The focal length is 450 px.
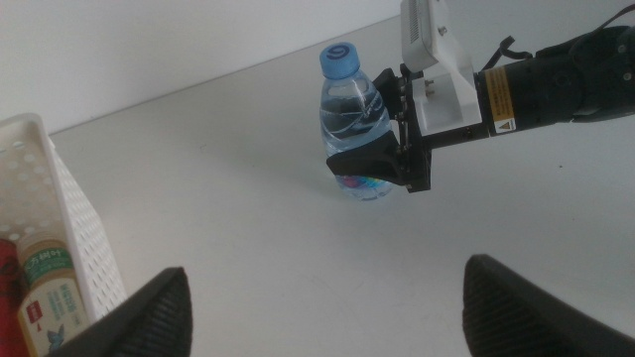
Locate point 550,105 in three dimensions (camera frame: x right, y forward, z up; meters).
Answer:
(0.172, 0.335, 0.054)

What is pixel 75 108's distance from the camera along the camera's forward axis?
1.853 ft

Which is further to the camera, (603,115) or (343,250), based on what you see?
(343,250)

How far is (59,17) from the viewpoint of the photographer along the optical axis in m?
0.48

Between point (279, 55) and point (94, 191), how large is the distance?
11.93 inches

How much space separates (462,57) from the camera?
0.34 m

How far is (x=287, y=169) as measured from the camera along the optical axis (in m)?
0.51

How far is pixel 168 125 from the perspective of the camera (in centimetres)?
56.8

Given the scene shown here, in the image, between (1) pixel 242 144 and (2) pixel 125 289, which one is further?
(1) pixel 242 144

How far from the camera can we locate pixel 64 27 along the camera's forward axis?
48.9 cm

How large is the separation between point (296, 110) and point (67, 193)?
0.949 ft

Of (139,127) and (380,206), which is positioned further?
(139,127)

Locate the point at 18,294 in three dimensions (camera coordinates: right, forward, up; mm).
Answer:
(-264, 398, -102)

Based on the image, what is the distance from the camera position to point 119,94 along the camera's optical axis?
0.58 meters

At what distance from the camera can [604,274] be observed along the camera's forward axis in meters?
0.40

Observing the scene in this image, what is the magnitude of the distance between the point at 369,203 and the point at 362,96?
0.14 metres

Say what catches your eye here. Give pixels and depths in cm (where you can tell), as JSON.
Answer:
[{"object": "yellow tea bottle", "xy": [55, 297], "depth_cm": 37.3}, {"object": "water bottle", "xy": [349, 99]}]

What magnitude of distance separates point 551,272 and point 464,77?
7.91 inches
